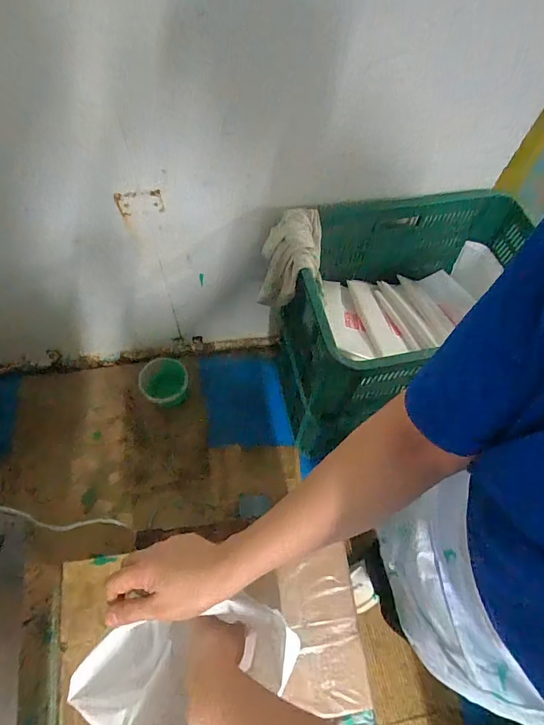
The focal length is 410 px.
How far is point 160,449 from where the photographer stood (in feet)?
4.04

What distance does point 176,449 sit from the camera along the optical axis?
1243 mm

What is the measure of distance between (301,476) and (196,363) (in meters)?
0.49

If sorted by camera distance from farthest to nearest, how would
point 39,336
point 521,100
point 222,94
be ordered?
1. point 39,336
2. point 521,100
3. point 222,94

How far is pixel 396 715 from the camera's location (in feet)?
3.12

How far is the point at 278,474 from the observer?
1185 mm

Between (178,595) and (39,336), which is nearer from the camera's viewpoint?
(178,595)

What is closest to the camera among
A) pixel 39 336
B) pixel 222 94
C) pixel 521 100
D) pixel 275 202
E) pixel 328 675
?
pixel 328 675

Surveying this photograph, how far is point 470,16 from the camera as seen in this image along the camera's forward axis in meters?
0.47

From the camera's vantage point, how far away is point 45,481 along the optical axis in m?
1.15

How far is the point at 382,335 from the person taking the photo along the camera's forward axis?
949 millimetres

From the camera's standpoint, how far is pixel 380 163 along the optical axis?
0.79m

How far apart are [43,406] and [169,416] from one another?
366 mm

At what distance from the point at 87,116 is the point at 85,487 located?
91.0 centimetres

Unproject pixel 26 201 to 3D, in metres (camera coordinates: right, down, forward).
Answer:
(-0.493, -0.324, 0.832)

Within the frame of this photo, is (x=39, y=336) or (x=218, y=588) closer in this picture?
(x=218, y=588)

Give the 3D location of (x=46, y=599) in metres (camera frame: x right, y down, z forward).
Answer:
(-0.428, 0.451, 0.787)

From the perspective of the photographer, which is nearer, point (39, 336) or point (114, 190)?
point (114, 190)

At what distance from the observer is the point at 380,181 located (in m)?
0.85

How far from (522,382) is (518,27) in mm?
594

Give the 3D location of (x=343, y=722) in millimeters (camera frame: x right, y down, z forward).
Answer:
(92, 463, 533)

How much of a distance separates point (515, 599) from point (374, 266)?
0.86 meters

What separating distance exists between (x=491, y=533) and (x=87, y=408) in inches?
47.13
